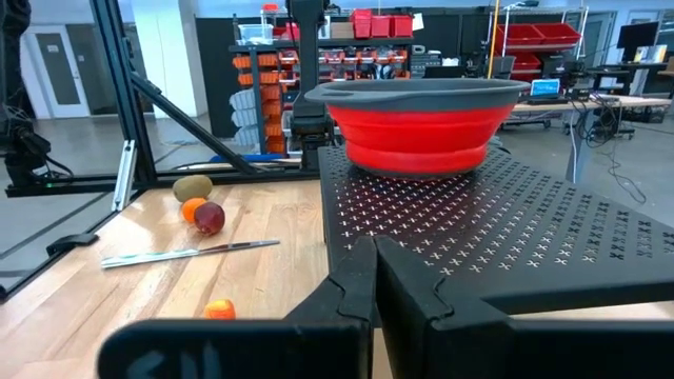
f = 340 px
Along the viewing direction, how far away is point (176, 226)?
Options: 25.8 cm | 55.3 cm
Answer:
55.3 cm
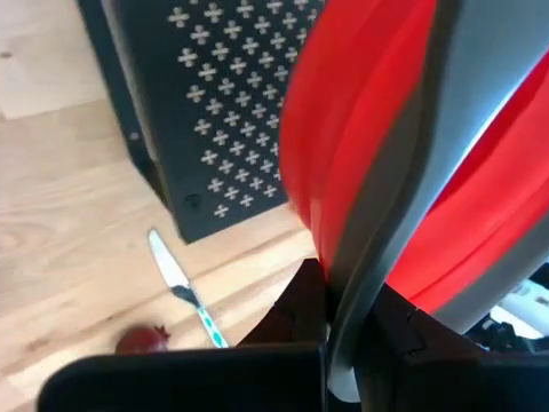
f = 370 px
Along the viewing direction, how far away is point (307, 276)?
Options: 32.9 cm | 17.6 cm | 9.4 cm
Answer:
9.4 cm
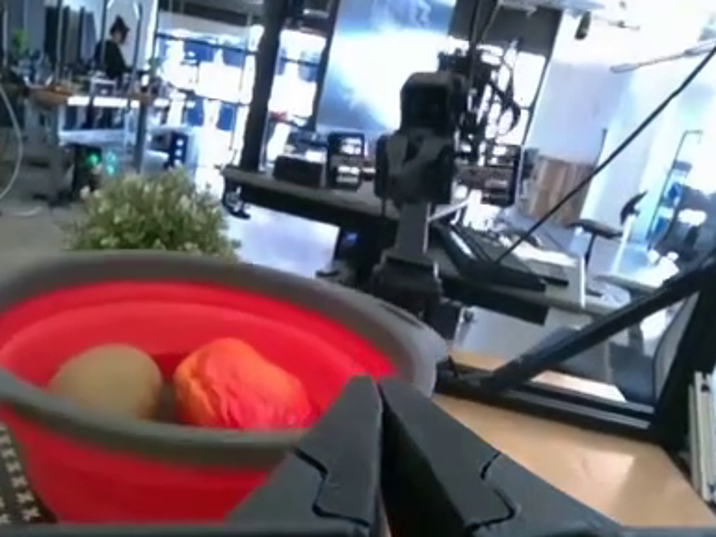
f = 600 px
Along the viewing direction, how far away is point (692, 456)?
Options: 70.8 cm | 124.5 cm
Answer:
70.8 cm
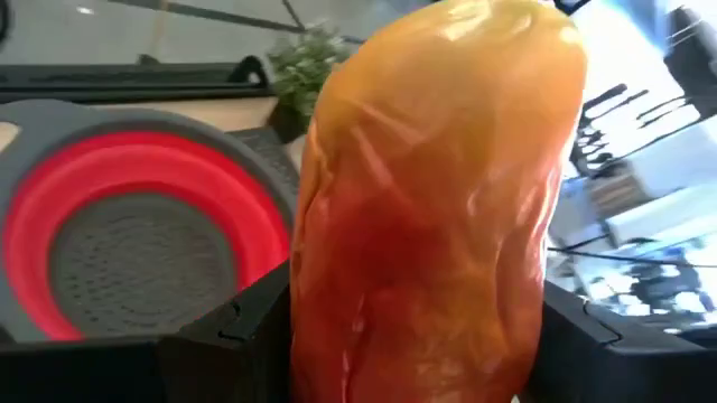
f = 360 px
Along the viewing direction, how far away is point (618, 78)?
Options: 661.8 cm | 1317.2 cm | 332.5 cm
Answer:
332.5 cm
